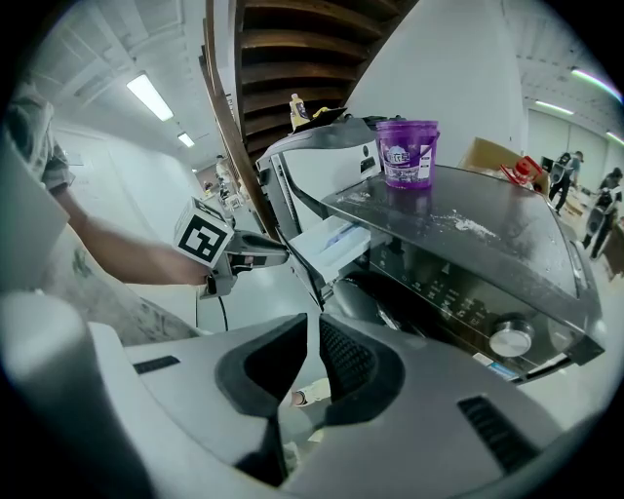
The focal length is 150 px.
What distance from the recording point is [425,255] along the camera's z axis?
0.645ft

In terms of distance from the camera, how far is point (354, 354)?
0.233 ft

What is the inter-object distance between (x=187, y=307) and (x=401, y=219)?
196.8 cm

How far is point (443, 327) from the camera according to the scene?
8.20 inches

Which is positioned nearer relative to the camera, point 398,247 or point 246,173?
point 398,247

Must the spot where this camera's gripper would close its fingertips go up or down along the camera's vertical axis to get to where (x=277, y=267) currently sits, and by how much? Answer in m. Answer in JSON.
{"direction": "down", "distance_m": 0.210}

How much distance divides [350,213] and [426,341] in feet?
0.974

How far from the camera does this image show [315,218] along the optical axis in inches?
30.92

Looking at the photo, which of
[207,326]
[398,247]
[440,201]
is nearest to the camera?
[398,247]

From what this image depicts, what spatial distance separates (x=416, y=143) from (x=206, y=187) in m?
5.466

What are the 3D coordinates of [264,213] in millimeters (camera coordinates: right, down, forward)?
(-646, -397, 1795)

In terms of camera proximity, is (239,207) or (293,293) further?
(239,207)

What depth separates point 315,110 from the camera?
56.43 inches

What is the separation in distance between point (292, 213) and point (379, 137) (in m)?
0.663

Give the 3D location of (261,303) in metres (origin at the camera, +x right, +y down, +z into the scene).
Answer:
(-0.519, 0.568, 1.320)

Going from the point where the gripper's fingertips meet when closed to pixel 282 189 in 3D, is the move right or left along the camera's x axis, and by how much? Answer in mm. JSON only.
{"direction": "left", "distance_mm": 190}

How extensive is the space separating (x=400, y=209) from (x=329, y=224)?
0.187 meters

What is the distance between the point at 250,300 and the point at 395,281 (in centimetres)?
146.4

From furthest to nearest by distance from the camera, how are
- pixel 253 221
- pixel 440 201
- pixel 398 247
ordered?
pixel 253 221, pixel 440 201, pixel 398 247

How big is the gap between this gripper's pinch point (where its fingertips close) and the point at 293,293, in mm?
1303

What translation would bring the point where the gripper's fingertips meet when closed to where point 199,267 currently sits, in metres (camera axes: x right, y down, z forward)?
(-0.183, -0.016, 0.096)

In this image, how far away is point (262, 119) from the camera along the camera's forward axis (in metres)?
1.223

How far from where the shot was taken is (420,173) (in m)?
0.317

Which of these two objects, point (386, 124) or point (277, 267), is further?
point (277, 267)

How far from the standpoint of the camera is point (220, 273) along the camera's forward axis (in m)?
0.207

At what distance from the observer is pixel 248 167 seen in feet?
4.771

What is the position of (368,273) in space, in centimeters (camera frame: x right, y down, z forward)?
(13.4, 7.2, 35.9)
